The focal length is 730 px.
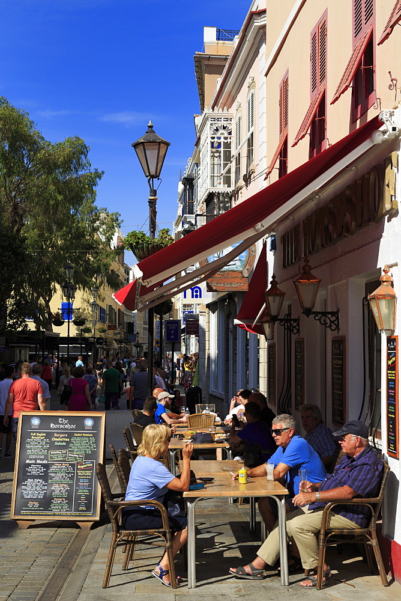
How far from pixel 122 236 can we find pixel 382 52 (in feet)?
240

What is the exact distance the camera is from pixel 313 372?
411 inches

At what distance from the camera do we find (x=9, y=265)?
2705cm

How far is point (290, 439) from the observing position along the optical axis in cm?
684

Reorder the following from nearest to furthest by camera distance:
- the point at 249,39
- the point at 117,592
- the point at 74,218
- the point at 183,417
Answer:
the point at 117,592, the point at 183,417, the point at 249,39, the point at 74,218

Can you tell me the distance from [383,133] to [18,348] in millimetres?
35854

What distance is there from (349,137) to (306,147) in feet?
13.8

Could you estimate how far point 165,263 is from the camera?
743cm

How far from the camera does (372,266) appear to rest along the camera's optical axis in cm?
714

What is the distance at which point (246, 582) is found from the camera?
6172 mm

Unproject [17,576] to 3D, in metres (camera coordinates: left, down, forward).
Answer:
(1.65, 2.48, 6.54)

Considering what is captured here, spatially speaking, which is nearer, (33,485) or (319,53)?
(33,485)

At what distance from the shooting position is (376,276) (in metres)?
7.65

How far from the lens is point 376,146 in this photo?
22.2ft

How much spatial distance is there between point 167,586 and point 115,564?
2.91 ft

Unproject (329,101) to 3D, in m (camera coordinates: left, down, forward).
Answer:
(-1.68, -2.59, 9.49)

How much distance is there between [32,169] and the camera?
103ft

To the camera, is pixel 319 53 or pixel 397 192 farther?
pixel 319 53

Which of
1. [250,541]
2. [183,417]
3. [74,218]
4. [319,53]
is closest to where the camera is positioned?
[250,541]

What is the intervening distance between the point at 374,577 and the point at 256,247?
34.5 ft

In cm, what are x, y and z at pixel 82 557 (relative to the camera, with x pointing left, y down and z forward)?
(117, 254, 720)

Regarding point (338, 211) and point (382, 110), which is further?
point (338, 211)

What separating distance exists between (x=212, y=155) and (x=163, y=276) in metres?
13.9
